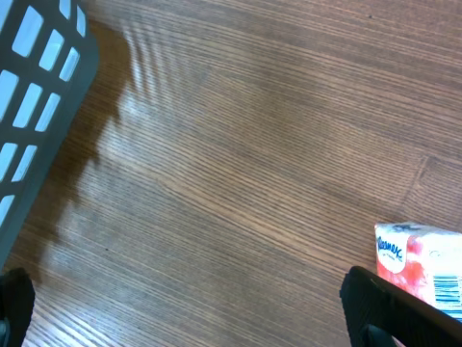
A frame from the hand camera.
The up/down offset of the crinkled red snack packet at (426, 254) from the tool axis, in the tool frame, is 37 millimetres down.
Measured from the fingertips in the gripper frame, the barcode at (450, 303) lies 135 millimetres to the right, 57 millimetres down and 43 millimetres forward.
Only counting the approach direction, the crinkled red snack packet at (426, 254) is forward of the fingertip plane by 57 millimetres.
